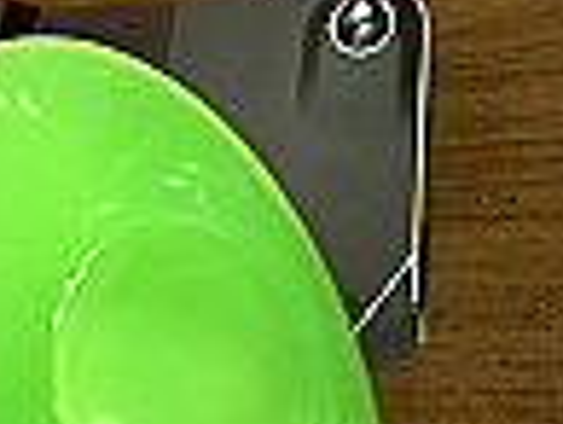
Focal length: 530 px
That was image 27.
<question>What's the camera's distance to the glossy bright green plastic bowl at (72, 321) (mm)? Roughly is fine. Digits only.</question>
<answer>177</answer>
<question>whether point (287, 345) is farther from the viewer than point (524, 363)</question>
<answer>No.</answer>
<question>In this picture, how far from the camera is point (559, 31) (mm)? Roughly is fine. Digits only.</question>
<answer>648</answer>
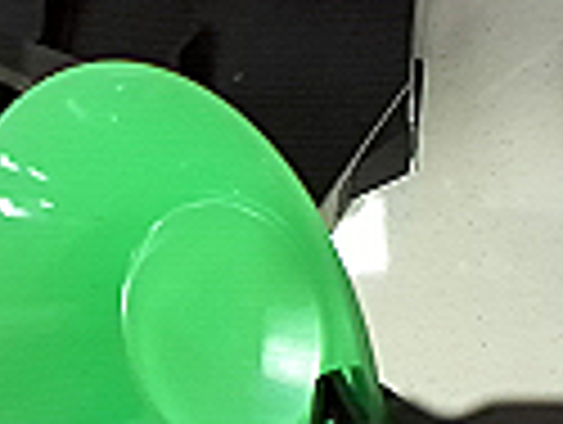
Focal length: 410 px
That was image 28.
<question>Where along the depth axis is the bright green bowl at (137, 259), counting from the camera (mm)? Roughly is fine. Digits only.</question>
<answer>187</answer>
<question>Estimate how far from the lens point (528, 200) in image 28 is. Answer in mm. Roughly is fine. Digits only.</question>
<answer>638</answer>
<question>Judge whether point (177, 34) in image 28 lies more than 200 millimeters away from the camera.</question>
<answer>Yes.</answer>
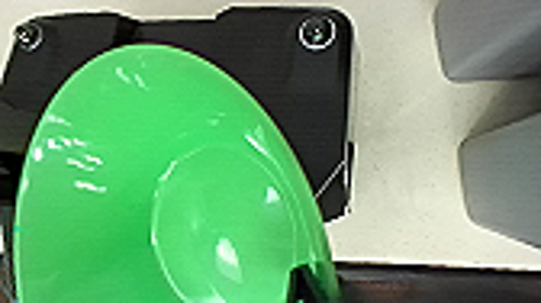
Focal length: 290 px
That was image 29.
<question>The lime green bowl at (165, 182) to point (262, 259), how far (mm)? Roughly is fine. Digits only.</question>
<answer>76</answer>
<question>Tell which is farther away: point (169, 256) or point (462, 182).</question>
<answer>point (462, 182)</answer>
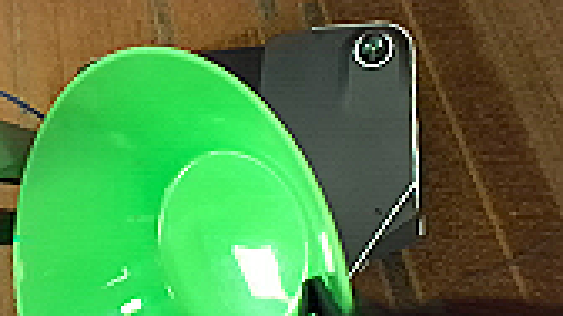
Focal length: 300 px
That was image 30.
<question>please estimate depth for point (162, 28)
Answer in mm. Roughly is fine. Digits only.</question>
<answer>913</answer>
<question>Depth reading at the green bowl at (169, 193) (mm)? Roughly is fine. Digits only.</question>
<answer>186</answer>
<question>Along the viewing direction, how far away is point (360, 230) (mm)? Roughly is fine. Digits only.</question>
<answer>408</answer>
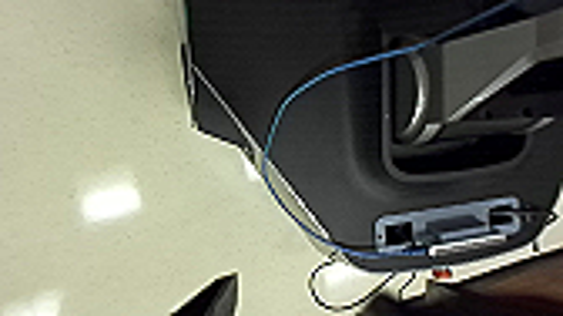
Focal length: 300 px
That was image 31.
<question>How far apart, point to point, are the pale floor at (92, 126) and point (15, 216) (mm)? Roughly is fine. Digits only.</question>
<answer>269</answer>
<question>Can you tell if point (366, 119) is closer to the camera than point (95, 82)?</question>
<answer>Yes.</answer>
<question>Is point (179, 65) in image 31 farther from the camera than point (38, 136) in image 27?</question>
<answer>Yes.</answer>
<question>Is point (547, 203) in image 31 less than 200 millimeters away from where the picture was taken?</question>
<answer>No.</answer>
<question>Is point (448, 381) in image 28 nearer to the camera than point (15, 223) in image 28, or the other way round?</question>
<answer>point (15, 223) in image 28</answer>
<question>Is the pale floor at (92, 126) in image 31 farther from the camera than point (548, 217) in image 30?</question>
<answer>Yes.</answer>
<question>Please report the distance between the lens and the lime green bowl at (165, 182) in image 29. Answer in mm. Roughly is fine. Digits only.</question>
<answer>181</answer>
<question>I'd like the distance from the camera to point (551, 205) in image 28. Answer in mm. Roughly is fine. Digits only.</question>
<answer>631</answer>
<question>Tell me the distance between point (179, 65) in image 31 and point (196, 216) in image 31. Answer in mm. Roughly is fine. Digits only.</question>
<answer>354</answer>
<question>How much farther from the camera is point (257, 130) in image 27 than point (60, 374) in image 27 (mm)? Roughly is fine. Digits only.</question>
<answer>267</answer>
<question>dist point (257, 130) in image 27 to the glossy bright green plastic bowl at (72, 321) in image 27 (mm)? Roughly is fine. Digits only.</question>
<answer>293</answer>
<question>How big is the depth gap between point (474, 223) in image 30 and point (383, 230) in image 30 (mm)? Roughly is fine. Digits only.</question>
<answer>207</answer>
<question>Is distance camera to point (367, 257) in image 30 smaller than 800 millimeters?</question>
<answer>Yes.</answer>
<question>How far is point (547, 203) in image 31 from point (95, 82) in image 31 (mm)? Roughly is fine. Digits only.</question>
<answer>874</answer>
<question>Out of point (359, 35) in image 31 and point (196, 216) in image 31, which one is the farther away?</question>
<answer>point (196, 216) in image 31</answer>
